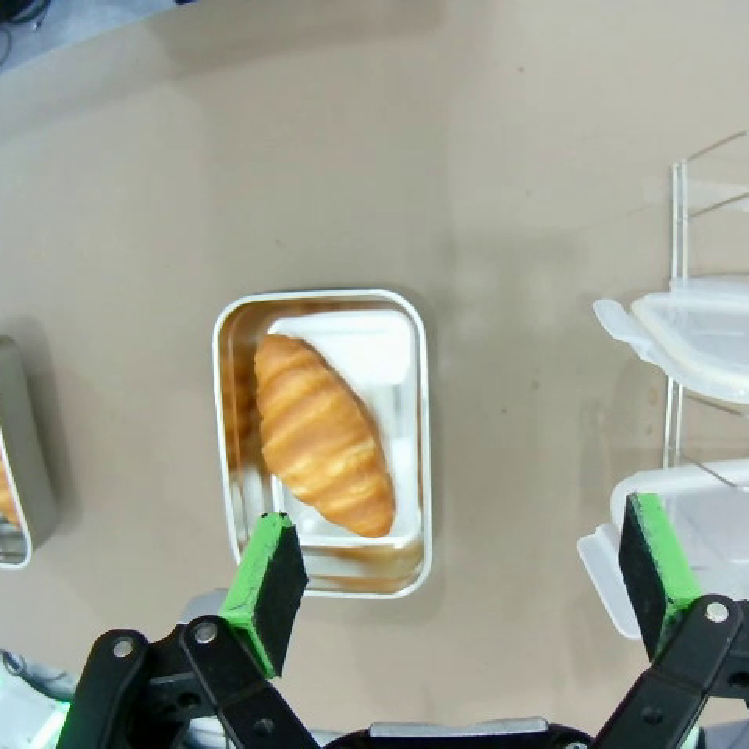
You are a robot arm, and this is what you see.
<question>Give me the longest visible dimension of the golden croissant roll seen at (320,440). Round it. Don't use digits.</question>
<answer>thirteen centimetres</answer>
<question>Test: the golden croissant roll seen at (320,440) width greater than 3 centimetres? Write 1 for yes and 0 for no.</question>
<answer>1</answer>
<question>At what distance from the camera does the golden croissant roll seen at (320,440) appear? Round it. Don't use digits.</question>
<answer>thirty-three centimetres</answer>
